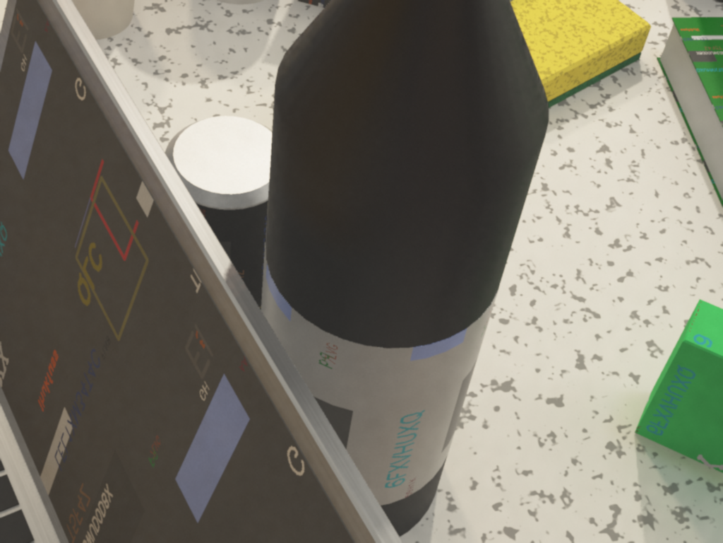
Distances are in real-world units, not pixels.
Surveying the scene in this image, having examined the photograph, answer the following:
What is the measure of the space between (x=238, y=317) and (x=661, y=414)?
10.73 inches

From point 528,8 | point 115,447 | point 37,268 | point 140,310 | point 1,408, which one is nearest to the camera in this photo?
point 140,310

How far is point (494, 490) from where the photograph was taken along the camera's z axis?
1.823 ft

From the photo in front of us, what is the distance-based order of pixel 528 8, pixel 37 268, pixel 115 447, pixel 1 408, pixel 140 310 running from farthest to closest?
pixel 528 8 > pixel 1 408 > pixel 37 268 > pixel 115 447 > pixel 140 310

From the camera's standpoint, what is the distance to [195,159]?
48.6 centimetres

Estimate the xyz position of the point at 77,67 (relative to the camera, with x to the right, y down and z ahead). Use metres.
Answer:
(-0.106, -0.076, 0.441)

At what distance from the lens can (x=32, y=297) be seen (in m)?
0.498

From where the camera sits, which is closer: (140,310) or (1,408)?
(140,310)

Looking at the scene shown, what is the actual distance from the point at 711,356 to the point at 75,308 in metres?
0.274

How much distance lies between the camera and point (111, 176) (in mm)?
427

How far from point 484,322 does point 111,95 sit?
15.7 centimetres

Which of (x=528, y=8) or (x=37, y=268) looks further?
(x=528, y=8)

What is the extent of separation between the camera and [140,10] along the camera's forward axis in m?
0.747

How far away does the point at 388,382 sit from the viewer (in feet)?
1.398

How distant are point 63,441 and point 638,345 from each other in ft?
0.982

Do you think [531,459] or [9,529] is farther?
[531,459]

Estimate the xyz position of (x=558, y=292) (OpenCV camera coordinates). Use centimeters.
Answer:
(10.6, 1.1, 63.6)

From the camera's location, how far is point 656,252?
66.2cm

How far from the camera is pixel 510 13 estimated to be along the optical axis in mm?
348

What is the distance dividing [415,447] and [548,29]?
354 millimetres

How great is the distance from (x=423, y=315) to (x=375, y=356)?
0.027m

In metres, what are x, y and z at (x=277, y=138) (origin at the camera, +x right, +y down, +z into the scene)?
(-0.026, -0.042, 0.375)

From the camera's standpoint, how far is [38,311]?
1.624 ft
